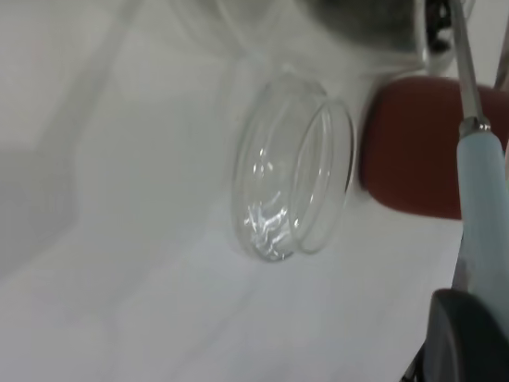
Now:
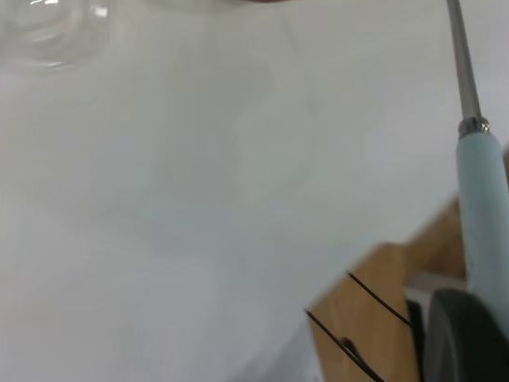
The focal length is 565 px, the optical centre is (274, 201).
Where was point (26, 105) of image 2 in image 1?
[230, 284]
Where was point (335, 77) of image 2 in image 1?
[379, 261]
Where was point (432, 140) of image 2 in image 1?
[403, 318]
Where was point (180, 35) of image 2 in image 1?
[323, 219]
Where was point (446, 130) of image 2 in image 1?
[410, 310]
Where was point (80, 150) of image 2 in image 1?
[244, 329]
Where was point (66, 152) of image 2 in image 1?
[237, 331]
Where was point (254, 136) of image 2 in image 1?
[331, 315]
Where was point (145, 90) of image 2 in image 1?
[293, 269]
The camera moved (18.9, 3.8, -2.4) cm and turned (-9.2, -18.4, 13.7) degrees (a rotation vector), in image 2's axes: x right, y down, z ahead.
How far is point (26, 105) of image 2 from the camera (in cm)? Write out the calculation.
Same point in image 1: (230, 284)
Lens distortion: small
Corrected for the turn = (230, 284) rotated by (9.2, 18.4, -13.7) degrees = (423, 180)
Parallax in x = 423 - 26 = 397 px
Pixels from centre = 423 - 274 = 149 px
Depth = (focal length · move right - pixels from centre · move ahead) / parallax = (565 · 18.9 - 149 · (-2.4)) / 397 = (10678.5 - (-357.6)) / 397 = 11036.1 / 397 = 27.8 cm
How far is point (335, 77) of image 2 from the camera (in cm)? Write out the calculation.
Same point in image 1: (379, 261)
Lens distortion: small
Corrected for the turn = (379, 261) rotated by (9.2, 18.4, -13.7) degrees = (586, 118)
Parallax in x = 586 - 335 = 251 px
Pixels from centre = 586 - 274 = 312 px
Depth = (focal length · move right - pixels from centre · move ahead) / parallax = (565 · 18.9 - 312 · (-2.4)) / 251 = (10678.5 - (-748.8)) / 251 = 11427.3 / 251 = 45.5 cm
